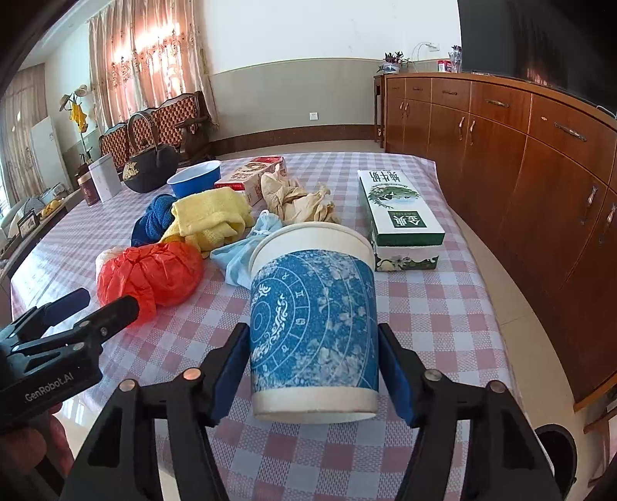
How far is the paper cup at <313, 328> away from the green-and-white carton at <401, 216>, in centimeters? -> 12.8cm or so.
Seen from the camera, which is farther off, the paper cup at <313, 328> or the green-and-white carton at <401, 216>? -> That would be the green-and-white carton.
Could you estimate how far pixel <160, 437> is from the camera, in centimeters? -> Looks like 9.1cm.
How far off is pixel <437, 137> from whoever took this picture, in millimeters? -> I'd estimate 1099mm.
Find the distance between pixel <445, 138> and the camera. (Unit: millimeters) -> Roughly 1023mm.
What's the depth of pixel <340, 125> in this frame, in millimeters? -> I'd estimate 2253mm.
